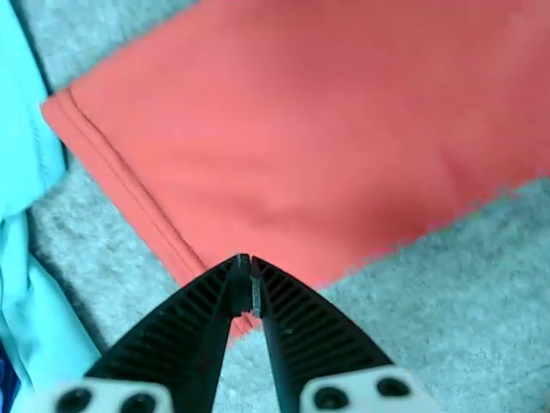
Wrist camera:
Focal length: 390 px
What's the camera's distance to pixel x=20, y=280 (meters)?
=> The camera is 0.208 m from pixel x=20, y=280.
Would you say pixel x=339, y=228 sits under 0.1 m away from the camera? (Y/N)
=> N
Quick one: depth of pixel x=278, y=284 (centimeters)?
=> That's 11.7 cm.
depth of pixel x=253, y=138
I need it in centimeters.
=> It's roughly 19.5 cm from the lens.
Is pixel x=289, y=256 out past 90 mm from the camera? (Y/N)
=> Y
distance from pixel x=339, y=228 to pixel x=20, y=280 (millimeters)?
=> Roughly 172 mm in a straight line.
